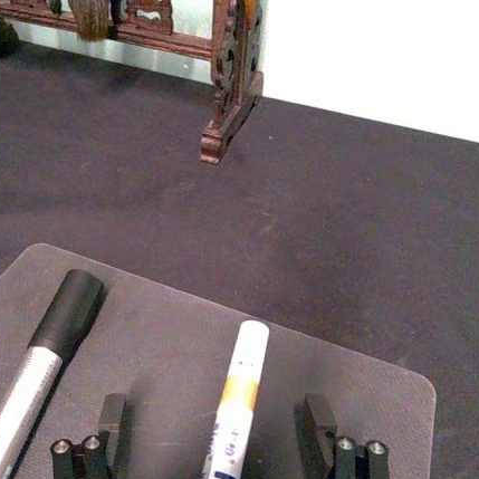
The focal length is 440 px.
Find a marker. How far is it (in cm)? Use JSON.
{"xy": [221, 473], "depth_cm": 16.2}
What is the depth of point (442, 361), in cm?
20.8
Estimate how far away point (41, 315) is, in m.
0.228
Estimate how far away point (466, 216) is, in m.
0.268
